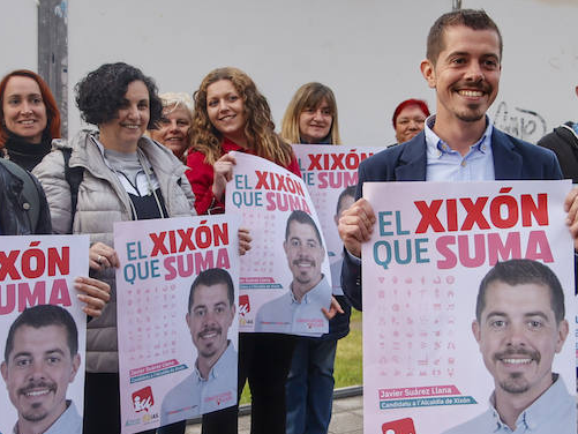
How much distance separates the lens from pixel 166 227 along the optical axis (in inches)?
139

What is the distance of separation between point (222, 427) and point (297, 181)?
1.28 metres

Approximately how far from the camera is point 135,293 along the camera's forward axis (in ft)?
11.3

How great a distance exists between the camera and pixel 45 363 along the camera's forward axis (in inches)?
111

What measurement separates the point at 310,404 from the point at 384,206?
297cm

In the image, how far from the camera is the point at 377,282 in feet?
8.13

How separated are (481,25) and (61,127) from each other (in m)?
2.90

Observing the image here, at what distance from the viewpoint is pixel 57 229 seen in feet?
11.5

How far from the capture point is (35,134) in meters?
4.67

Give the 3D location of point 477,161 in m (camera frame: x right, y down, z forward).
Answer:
(0.58, -0.17, 2.75)

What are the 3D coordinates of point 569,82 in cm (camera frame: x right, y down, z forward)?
(233, -110, 742)

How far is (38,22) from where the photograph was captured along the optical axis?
4.86 meters

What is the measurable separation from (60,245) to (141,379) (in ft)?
2.71

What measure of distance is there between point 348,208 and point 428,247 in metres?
0.25

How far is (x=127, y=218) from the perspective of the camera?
3.60m

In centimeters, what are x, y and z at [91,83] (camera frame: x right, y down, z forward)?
(-78, -52, 365)

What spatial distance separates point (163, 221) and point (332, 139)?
2.25 metres

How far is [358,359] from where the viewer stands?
27.2 feet
